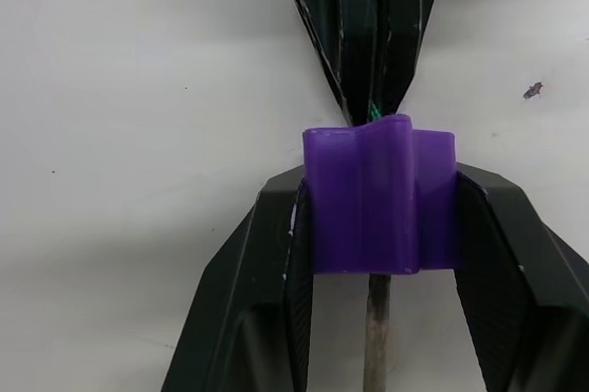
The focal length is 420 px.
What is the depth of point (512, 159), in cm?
11.2
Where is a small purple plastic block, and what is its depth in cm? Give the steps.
Location: (382, 175)
Endpoints: (377, 120), (386, 272)
Size in pixels = √((386 - 377)² + (272 - 120)²) = 152 px
Physical size ≈ 2.9 cm
Depth = focal length · physical size / size in pixels = 420 · 2.9 / 152 = 8.0 cm
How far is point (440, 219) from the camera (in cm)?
8.1
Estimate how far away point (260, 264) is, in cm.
6.3
